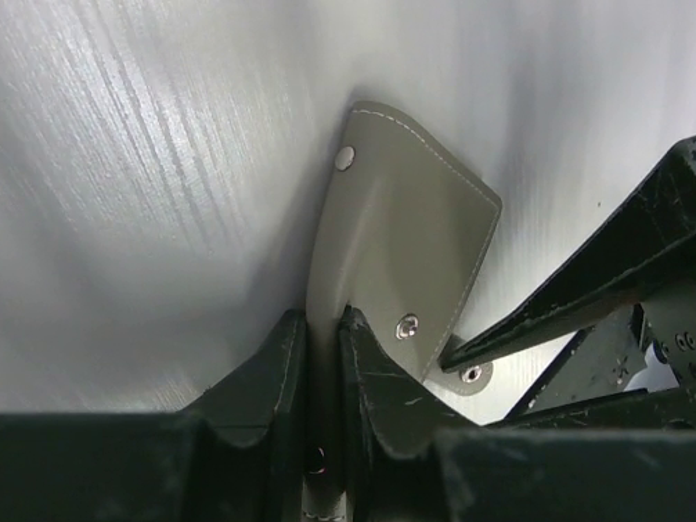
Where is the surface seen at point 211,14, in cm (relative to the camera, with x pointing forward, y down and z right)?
(10.5, -4.9, -2.7)

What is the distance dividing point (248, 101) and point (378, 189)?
42 millimetres

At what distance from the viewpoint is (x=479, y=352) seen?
0.668 feet

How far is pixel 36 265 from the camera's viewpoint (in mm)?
97

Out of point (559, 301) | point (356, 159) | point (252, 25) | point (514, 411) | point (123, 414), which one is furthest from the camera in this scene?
point (514, 411)

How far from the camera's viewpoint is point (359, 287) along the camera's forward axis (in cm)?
15.0

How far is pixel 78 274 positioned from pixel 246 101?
0.051m

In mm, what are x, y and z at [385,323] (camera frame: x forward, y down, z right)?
(165, 19, 11)

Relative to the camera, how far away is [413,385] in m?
0.092

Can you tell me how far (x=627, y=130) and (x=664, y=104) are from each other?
0.046 metres

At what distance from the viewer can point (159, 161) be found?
0.108 m

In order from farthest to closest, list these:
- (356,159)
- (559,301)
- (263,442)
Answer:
1. (559,301)
2. (356,159)
3. (263,442)

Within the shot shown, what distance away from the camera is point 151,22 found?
97mm

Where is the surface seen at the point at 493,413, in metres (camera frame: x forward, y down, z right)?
(0.283, 0.078, 0.075)

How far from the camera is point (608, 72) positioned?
241 mm

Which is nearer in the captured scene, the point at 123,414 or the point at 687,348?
the point at 123,414

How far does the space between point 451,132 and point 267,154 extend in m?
0.073

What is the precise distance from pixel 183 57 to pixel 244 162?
0.027 m

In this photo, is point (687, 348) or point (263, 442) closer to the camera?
point (263, 442)

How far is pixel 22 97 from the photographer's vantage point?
8.6cm

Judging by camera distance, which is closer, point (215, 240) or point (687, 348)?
point (215, 240)

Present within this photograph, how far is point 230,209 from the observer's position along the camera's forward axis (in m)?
0.124
